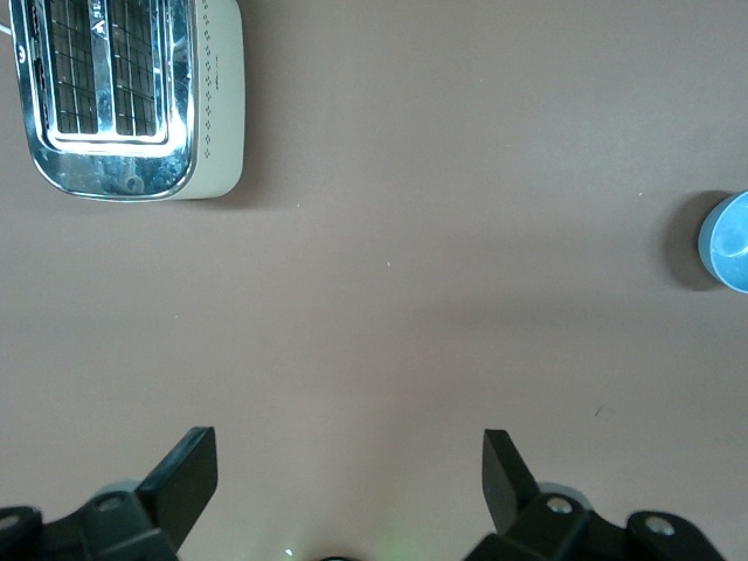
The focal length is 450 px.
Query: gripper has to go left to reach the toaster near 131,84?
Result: yes
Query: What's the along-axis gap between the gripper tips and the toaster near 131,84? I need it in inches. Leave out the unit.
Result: 10.5
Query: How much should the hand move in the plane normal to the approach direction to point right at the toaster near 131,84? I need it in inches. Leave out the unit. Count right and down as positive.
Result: (-8.5, -8.8)
